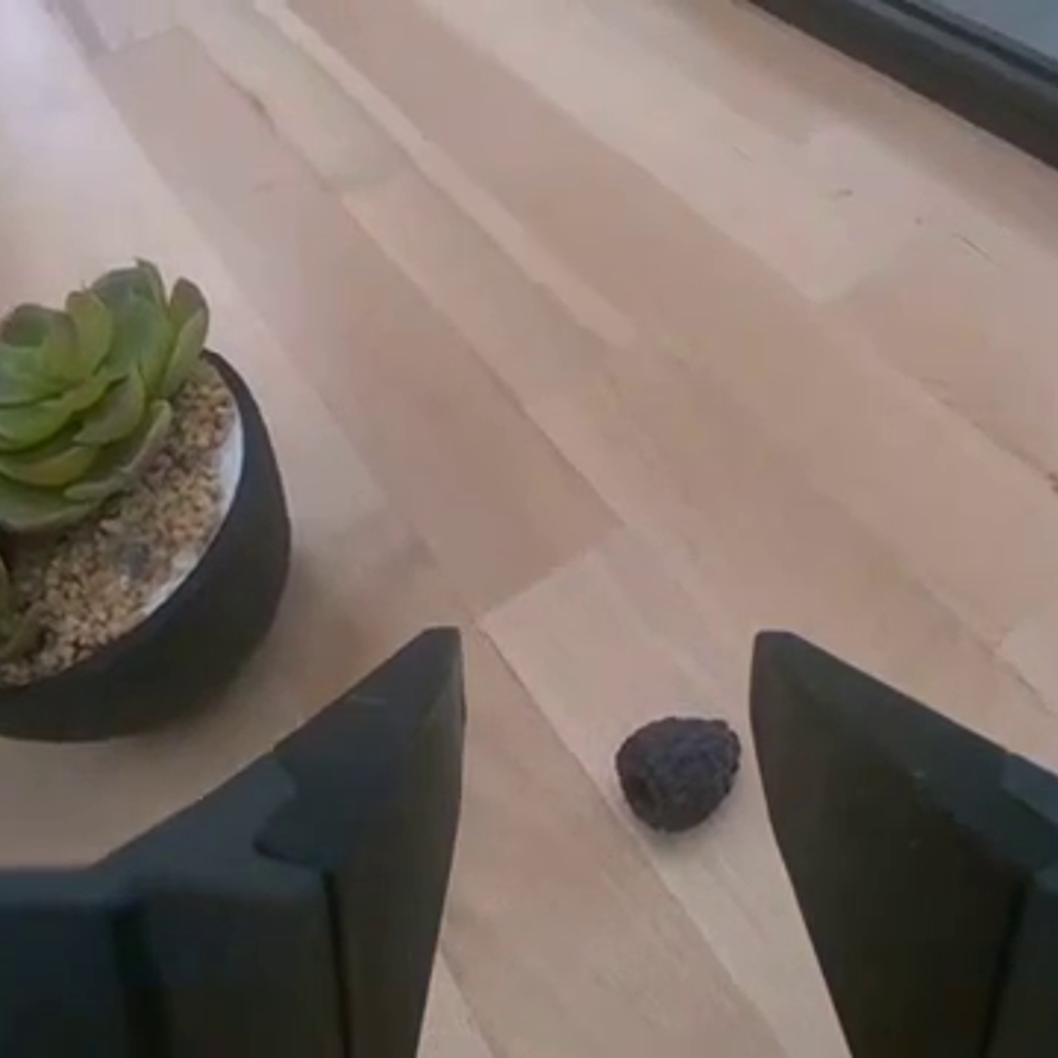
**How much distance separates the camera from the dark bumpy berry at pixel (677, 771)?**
20.1 cm from the camera.

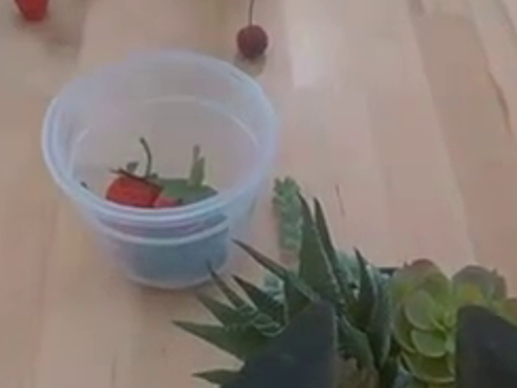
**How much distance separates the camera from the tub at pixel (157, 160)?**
37.7 cm from the camera.

